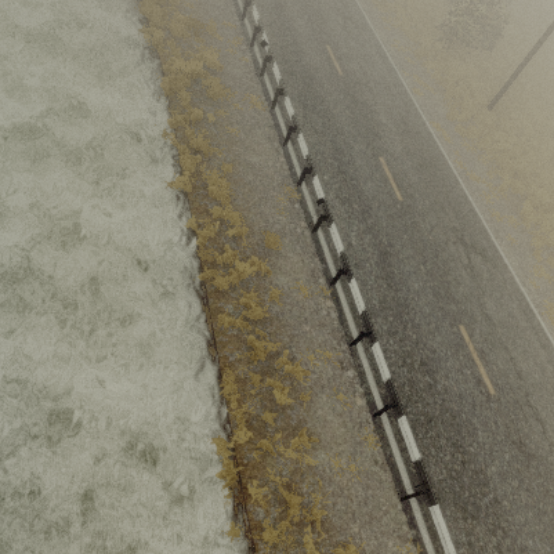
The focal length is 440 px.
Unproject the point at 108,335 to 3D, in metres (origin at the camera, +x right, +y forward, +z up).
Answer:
(-4.05, 10.94, -1.46)

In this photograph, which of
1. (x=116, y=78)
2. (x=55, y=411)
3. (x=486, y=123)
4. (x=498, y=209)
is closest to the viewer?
(x=55, y=411)

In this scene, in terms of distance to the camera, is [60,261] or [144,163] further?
[144,163]

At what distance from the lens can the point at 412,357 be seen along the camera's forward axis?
12.0m

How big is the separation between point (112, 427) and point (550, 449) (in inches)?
446

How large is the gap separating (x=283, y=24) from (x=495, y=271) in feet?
48.0

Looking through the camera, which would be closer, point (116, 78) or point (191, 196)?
point (191, 196)

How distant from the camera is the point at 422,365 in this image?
1192 centimetres

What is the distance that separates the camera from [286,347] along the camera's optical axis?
37.4 ft

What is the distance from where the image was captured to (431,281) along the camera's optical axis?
548 inches

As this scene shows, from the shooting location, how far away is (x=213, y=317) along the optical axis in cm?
1156

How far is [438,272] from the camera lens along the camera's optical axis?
46.7 feet

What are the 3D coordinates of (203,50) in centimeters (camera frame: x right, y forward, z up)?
(-281, 1834, 883)

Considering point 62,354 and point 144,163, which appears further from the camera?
point 144,163

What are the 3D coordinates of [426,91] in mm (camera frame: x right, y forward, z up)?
(7397, 22001, 8997)

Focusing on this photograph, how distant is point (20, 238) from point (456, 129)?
18277mm

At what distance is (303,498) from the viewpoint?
928 cm

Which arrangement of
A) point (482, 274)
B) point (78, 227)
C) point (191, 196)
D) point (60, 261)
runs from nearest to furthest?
point (60, 261), point (78, 227), point (191, 196), point (482, 274)

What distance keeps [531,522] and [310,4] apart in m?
23.8

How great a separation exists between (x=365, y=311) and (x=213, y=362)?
13.8ft

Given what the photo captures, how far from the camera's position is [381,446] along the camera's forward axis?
34.2ft

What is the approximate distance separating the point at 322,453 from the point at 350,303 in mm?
4402

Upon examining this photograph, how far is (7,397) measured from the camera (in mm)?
9551
